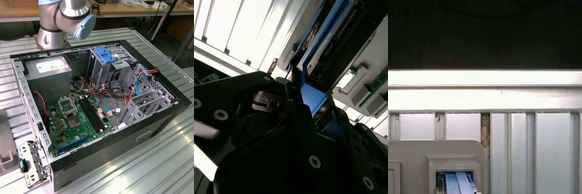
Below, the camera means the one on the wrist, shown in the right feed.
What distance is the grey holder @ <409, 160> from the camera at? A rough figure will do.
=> 26 cm
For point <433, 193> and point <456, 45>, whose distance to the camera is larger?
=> point <456, 45>
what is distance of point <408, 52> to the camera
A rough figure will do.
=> 107 cm
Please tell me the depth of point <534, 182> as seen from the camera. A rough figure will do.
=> 29 cm
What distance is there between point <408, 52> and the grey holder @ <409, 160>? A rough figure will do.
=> 86 cm
